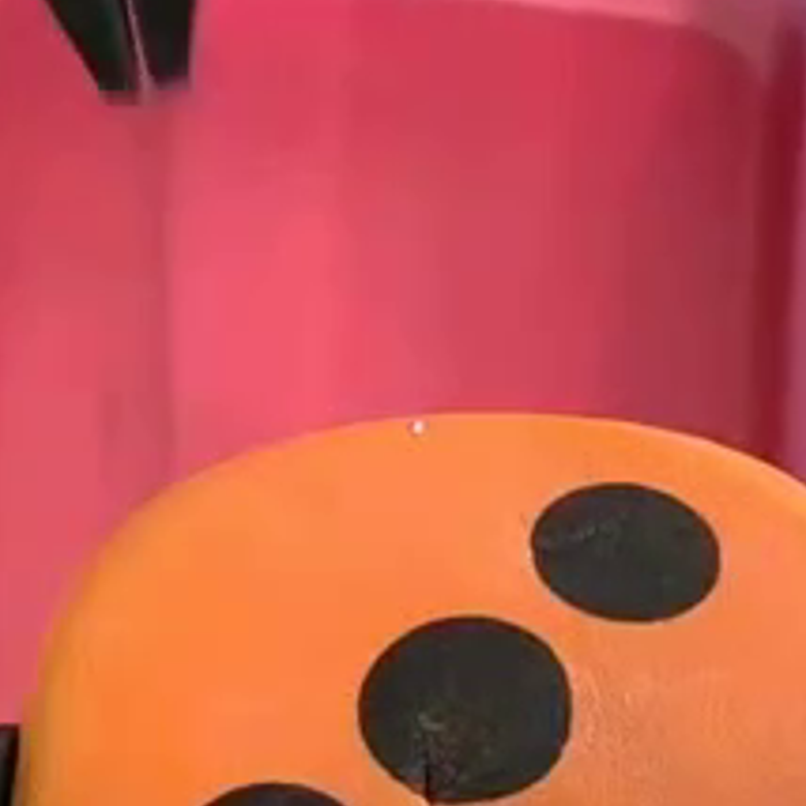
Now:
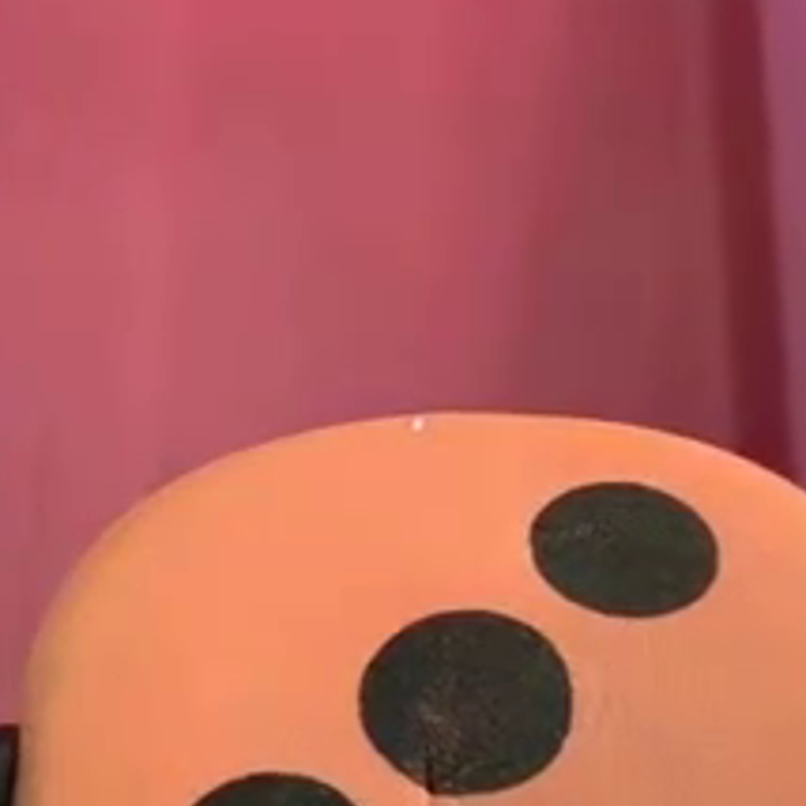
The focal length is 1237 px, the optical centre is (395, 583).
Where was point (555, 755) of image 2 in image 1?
moved
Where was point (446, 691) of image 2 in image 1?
moved
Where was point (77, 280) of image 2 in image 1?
[256, 278]
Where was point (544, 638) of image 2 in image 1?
moved
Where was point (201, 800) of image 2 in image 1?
moved
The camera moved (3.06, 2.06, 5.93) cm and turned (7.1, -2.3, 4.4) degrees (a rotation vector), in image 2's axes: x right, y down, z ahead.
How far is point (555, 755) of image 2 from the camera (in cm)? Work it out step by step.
Same point in image 1: it moved, so can't triangulate
Estimated depth ≈ 9.6 cm
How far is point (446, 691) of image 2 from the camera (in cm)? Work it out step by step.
Same point in image 1: it moved, so can't triangulate
Estimated depth ≈ 10.0 cm
